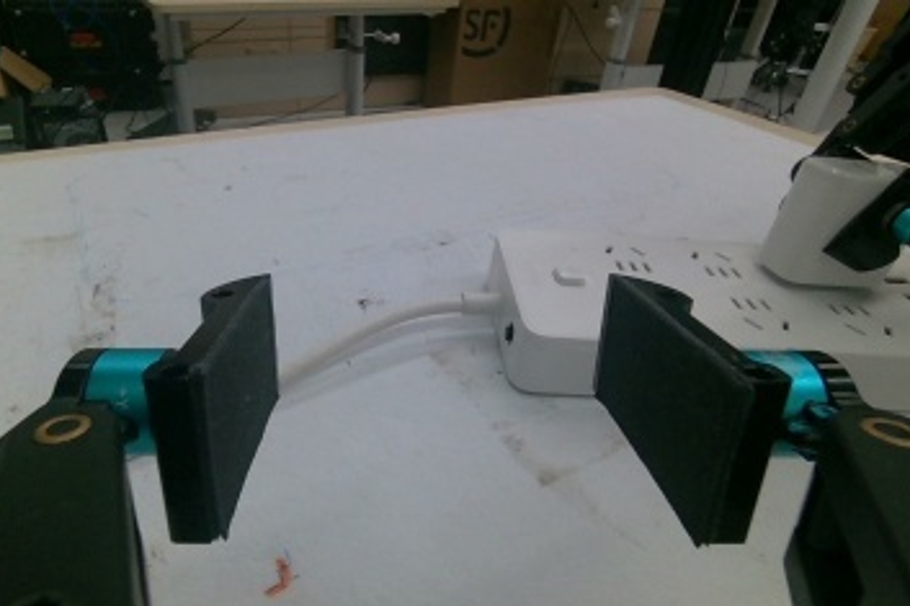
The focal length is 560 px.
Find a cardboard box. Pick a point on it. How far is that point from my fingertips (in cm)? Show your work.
Where the fingertips would meet: at (439, 319), depth ≈ 11.2 cm
Cardboard box: at (491, 58), depth ≈ 251.9 cm
Forward = object depth − fingertip depth = 251.9 − 11.2 = 240.7 cm
Right of the fingertips ≈ 45.0 cm
Down from the fingertips ≈ -113.7 cm
Straight-line distance = √(forward² + right² + down²) = √(240.7² + 45.0² + (-113.7)²) = 270.0 cm
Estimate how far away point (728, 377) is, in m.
0.073
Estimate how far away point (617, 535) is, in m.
0.176
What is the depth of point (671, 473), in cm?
8.7
